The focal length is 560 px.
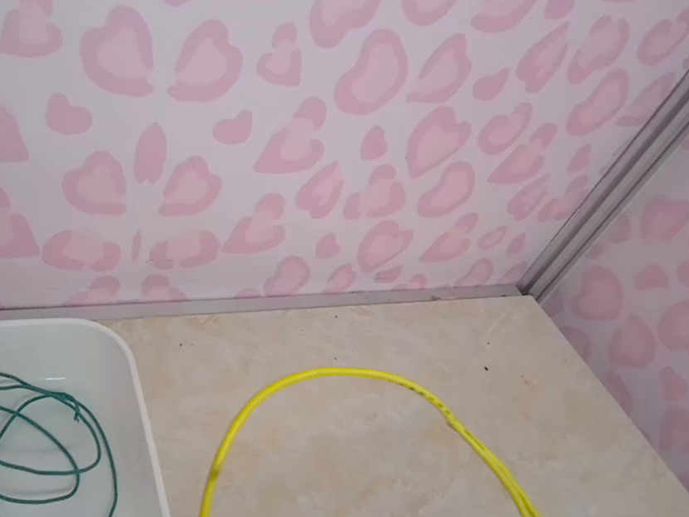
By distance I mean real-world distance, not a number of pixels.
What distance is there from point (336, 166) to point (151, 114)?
203 mm

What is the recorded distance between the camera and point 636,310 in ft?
2.68

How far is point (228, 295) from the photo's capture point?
642mm

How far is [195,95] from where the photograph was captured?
0.48 meters

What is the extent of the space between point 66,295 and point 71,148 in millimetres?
160

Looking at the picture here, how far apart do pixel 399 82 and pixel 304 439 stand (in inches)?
12.88

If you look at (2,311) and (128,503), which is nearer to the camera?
(128,503)

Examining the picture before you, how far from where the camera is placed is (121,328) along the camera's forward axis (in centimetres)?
52.7

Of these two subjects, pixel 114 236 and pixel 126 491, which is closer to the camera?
pixel 126 491

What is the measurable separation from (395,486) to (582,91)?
44.4cm

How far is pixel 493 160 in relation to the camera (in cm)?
70.2

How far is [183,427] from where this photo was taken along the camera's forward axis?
47.8 cm

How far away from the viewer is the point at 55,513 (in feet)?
1.22

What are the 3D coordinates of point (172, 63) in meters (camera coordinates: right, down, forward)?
(-0.141, -0.145, 0.451)

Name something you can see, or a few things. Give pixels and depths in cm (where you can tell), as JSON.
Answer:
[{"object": "white tray", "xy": [42, 329], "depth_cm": 41.8}, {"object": "green cable", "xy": [37, 469]}, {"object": "yellow cable", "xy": [329, 373]}]

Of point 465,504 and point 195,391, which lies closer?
point 195,391

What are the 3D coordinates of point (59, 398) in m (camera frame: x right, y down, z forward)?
(-0.235, 0.106, 0.415)

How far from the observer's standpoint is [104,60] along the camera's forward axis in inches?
16.58
